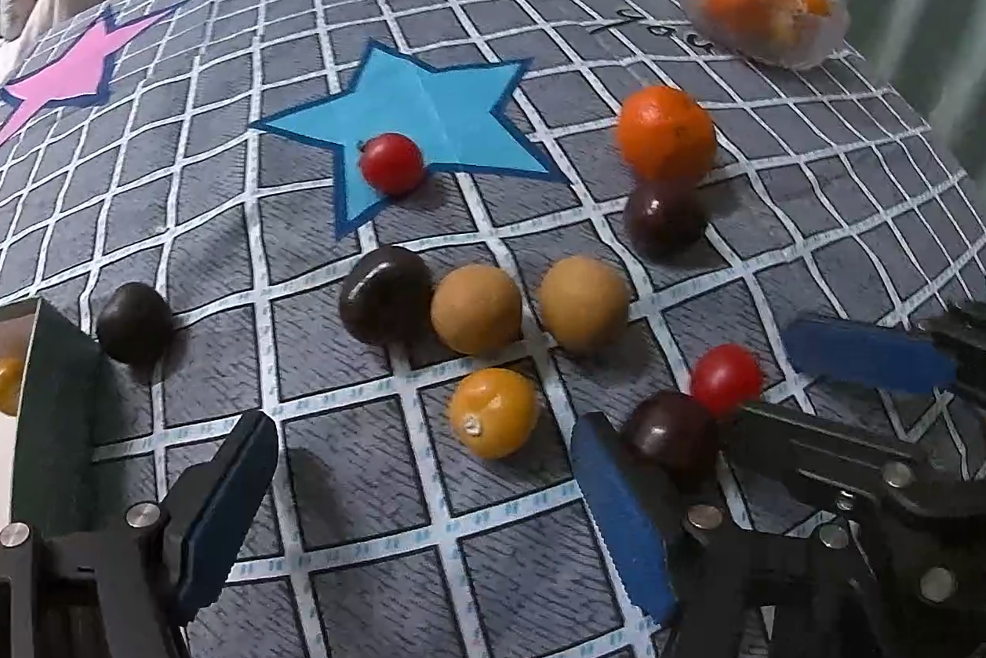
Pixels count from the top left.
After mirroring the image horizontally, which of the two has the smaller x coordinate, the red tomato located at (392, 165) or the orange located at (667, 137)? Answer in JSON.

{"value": "the orange"}

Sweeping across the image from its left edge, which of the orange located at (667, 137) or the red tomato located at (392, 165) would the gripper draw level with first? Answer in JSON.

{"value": "the red tomato"}

